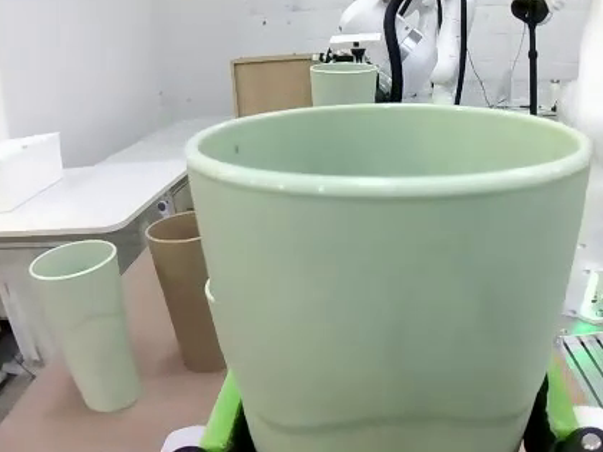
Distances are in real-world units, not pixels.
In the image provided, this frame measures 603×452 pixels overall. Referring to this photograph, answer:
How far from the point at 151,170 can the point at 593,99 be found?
1.24m

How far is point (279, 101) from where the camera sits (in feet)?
7.27

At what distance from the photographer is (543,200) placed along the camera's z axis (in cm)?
6.8

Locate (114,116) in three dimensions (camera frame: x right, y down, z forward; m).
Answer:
(-1.023, -0.585, 2.666)

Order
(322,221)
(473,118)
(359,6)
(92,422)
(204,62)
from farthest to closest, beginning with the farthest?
1. (204,62)
2. (359,6)
3. (92,422)
4. (473,118)
5. (322,221)

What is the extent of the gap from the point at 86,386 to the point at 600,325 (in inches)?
30.55

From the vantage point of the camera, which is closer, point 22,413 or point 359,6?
point 22,413

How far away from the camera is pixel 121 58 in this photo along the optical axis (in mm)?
2737

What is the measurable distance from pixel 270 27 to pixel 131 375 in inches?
127.26

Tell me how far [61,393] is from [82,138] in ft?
6.77

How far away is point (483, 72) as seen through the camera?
9.667 ft

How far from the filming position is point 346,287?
7.1 cm

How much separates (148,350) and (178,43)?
3208mm

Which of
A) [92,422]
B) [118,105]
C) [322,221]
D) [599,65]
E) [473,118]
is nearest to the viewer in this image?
[322,221]

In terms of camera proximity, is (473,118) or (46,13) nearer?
(473,118)

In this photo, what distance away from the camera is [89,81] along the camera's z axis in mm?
2382

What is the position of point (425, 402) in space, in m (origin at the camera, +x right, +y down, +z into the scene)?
(0.020, 0.029, 0.079)

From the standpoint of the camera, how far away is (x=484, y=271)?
0.07 meters

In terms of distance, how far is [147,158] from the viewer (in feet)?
7.20

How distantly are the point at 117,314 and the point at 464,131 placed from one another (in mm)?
423

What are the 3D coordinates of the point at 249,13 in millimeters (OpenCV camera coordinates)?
(-372, -1439, 3331)

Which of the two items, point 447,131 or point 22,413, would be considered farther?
point 22,413

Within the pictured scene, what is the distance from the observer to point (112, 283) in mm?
458
